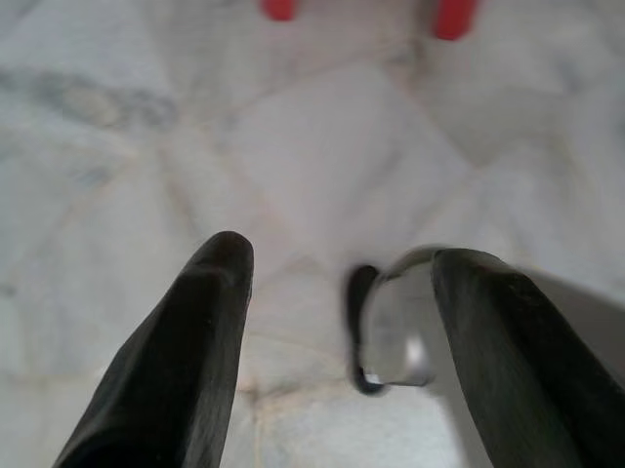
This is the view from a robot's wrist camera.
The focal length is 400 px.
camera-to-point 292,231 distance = 641 mm
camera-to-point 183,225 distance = 656 mm
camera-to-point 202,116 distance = 655 mm
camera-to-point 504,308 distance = 69 mm
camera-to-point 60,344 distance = 671 mm
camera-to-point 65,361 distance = 670 mm
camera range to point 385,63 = 656 mm
